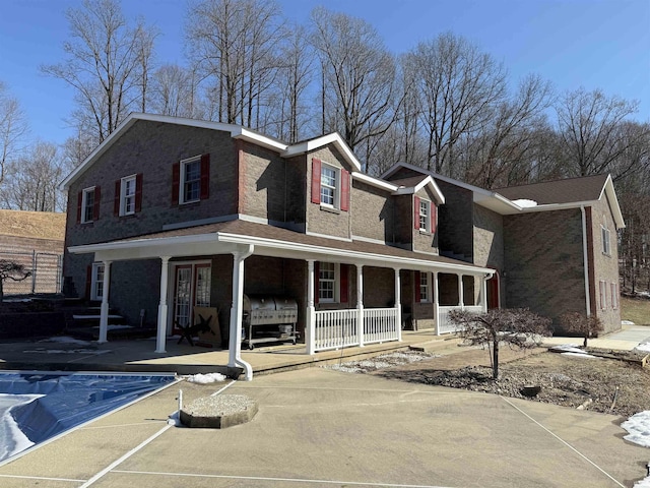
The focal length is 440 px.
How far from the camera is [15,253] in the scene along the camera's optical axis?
23.4 m

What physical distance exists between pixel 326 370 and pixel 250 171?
5.82m

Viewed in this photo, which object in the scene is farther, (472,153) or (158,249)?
(472,153)

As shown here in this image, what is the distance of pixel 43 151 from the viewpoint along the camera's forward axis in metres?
44.8

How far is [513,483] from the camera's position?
157 inches

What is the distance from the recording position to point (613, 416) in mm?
6504

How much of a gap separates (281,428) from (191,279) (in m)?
8.51

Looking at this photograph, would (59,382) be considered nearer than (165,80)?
Yes

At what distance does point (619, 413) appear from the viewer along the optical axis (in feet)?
22.1

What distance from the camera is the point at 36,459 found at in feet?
14.5

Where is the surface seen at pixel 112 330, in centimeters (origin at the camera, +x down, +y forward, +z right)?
(264, 1328, -648)

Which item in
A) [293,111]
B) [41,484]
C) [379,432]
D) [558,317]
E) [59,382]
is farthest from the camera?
[293,111]

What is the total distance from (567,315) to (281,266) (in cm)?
1210

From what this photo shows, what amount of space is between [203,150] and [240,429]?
942 cm

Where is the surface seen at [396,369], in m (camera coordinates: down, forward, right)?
(2.89, 10.04, 1.65)

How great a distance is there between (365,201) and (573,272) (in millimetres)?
10393

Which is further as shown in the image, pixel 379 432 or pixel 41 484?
pixel 379 432

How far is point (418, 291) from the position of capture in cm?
1756

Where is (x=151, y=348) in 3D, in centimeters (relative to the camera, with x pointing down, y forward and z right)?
(272, 1138, -452)

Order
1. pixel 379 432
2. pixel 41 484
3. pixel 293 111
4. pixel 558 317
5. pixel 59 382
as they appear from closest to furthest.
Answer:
pixel 41 484
pixel 379 432
pixel 59 382
pixel 558 317
pixel 293 111

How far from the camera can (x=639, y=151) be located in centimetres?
3716

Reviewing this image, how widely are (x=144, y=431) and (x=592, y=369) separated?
10061 mm

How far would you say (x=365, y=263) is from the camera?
12758 millimetres
